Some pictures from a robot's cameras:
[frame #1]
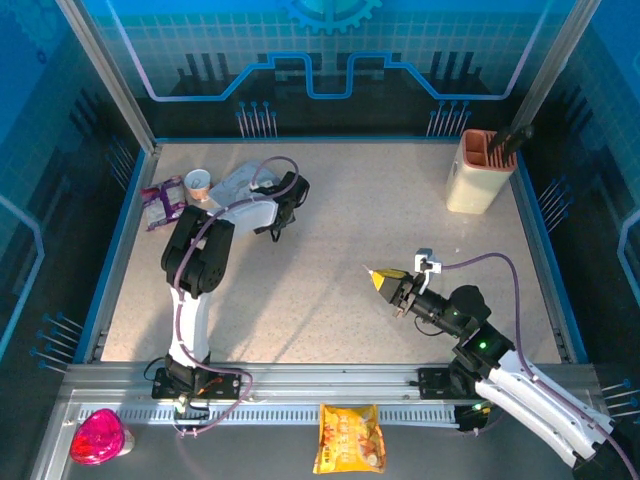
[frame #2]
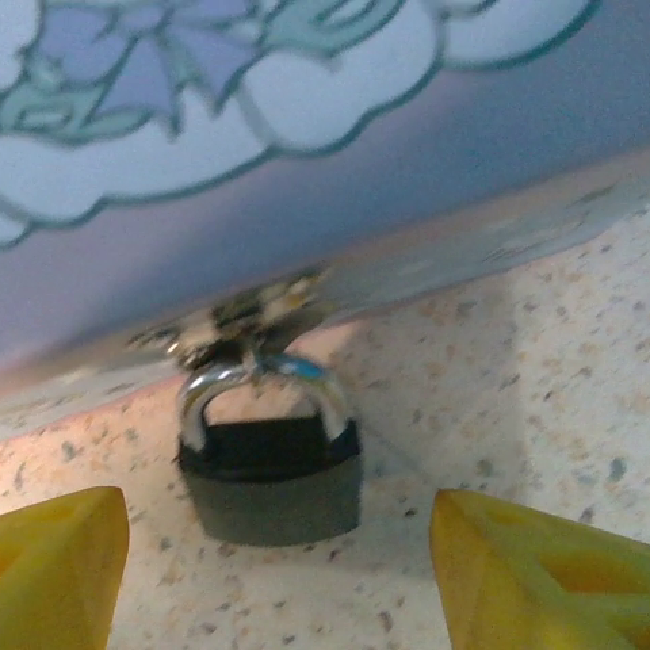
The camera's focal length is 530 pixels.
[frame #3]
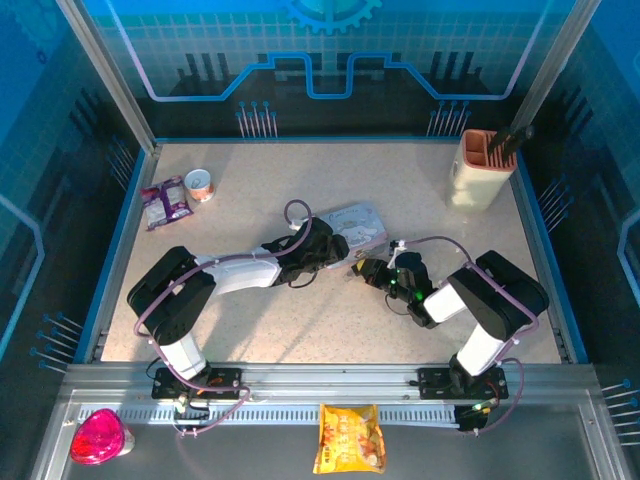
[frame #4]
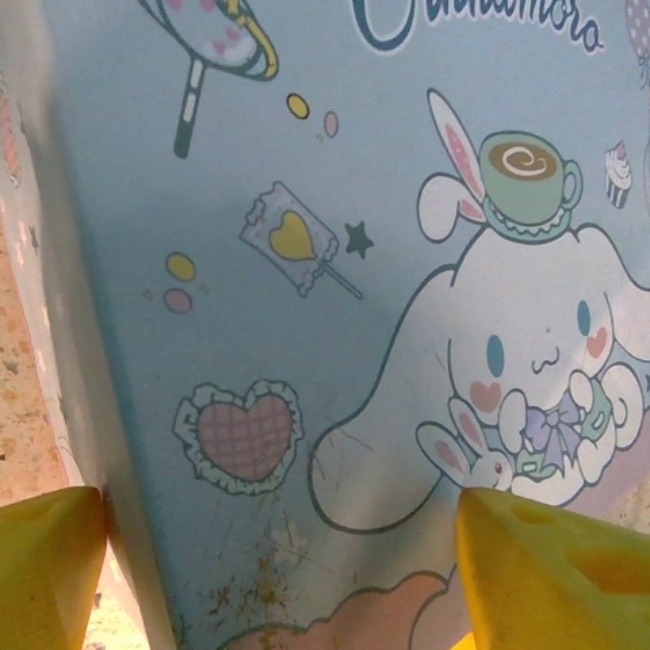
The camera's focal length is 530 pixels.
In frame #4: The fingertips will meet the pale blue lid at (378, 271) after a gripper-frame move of 0.016 m right, 0.042 m up and 0.011 m forward.
